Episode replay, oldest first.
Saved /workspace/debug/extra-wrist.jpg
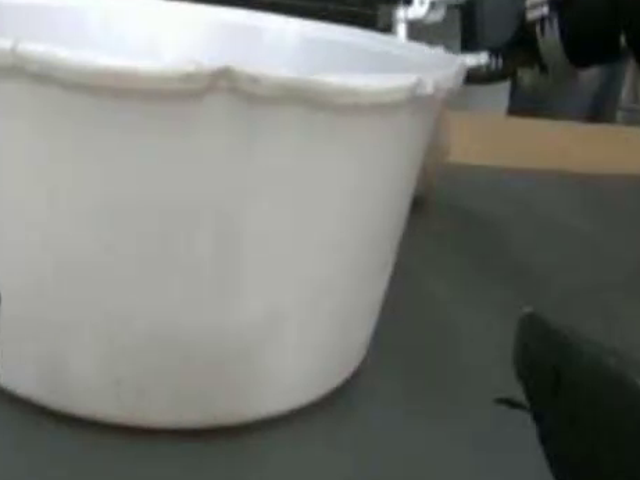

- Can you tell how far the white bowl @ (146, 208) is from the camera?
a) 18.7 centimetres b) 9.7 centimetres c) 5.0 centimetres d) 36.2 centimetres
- a) 18.7 centimetres
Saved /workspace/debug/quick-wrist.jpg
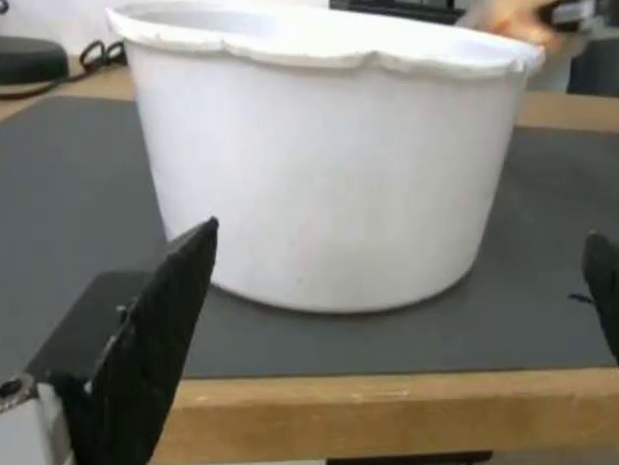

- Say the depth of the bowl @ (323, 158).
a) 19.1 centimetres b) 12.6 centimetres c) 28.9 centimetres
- a) 19.1 centimetres
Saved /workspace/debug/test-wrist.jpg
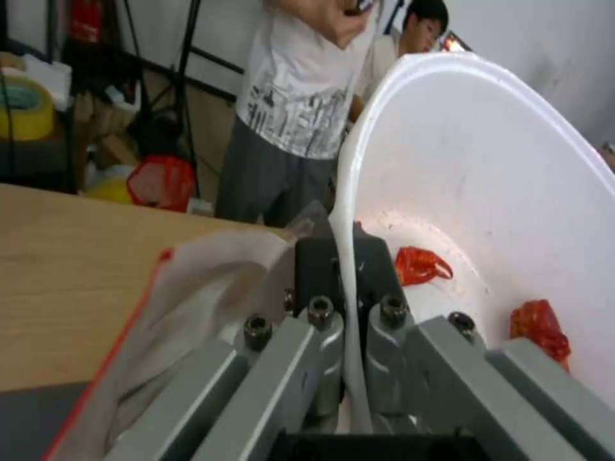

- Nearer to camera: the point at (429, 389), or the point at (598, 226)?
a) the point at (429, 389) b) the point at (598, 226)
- a) the point at (429, 389)
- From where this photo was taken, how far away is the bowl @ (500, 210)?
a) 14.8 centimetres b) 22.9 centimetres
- b) 22.9 centimetres
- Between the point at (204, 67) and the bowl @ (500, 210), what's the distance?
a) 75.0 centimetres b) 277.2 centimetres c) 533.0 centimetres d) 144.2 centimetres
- b) 277.2 centimetres
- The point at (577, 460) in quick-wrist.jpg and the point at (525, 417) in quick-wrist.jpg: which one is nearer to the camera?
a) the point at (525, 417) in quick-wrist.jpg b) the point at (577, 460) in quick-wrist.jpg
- a) the point at (525, 417) in quick-wrist.jpg
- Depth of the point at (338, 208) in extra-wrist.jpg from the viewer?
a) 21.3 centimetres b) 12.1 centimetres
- a) 21.3 centimetres
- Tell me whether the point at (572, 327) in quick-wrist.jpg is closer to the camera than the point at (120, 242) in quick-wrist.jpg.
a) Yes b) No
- a) Yes
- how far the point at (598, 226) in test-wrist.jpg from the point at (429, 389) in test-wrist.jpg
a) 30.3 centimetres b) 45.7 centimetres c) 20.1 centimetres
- c) 20.1 centimetres
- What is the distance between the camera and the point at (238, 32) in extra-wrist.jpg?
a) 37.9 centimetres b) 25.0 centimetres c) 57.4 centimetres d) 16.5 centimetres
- a) 37.9 centimetres
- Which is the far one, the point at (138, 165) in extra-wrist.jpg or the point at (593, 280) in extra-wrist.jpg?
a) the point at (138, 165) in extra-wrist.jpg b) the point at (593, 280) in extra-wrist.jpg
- b) the point at (593, 280) in extra-wrist.jpg
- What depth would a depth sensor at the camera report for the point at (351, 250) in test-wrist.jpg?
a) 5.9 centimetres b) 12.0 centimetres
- b) 12.0 centimetres
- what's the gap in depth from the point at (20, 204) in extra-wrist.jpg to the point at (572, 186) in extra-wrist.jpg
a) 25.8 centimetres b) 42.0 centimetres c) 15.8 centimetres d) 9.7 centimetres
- b) 42.0 centimetres
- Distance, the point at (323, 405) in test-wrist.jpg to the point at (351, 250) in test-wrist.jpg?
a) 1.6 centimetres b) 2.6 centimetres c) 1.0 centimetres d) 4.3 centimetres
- d) 4.3 centimetres
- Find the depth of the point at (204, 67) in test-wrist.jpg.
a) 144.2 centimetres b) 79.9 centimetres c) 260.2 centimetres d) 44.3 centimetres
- c) 260.2 centimetres
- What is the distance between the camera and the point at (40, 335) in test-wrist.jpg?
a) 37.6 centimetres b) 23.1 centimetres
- a) 37.6 centimetres
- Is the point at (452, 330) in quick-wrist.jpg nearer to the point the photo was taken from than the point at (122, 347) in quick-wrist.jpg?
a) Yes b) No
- b) No
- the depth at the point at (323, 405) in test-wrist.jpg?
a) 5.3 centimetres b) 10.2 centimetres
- b) 10.2 centimetres
